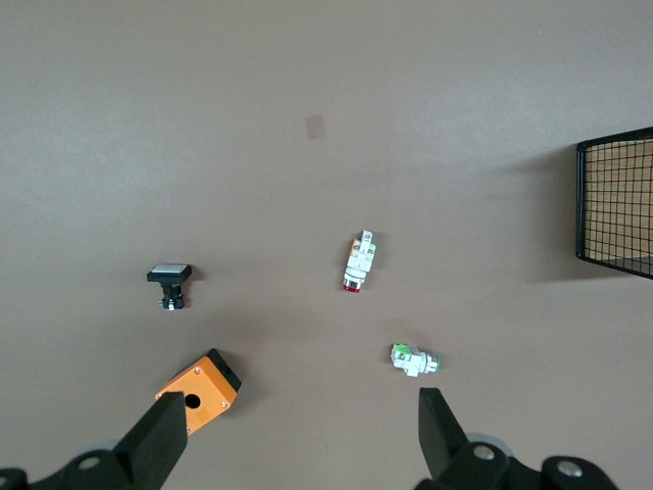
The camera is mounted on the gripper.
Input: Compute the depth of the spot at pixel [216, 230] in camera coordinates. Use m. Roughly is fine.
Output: Somewhere near 0.55m.
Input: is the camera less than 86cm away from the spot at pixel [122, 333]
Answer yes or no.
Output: yes
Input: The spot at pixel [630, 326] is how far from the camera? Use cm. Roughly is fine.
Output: 56cm.
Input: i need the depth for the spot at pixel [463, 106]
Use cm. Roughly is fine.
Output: Estimated at 51cm.
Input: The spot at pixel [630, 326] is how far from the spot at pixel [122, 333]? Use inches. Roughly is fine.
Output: 29in or so.
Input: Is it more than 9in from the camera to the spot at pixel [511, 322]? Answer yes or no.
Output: yes
